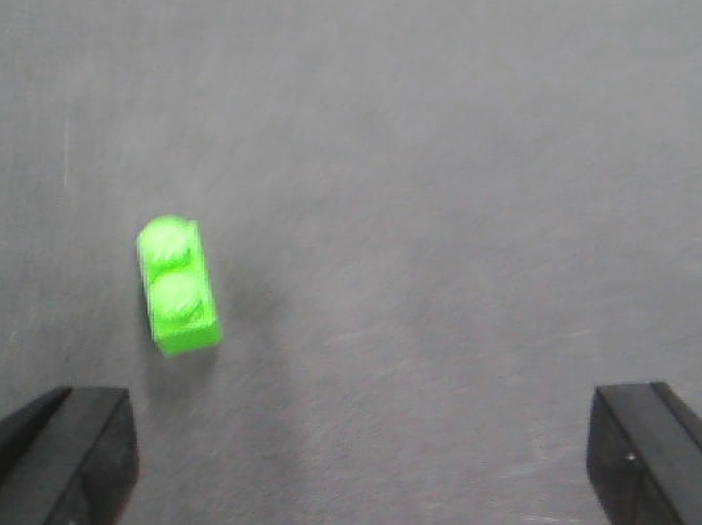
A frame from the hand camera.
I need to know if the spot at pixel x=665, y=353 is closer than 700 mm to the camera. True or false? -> true
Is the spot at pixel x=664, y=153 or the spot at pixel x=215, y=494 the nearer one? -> the spot at pixel x=215, y=494
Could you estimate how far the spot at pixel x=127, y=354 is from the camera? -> roughly 382 mm
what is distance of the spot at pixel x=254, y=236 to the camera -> roughly 425 mm
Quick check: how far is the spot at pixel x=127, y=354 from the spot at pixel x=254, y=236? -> roughly 106 mm
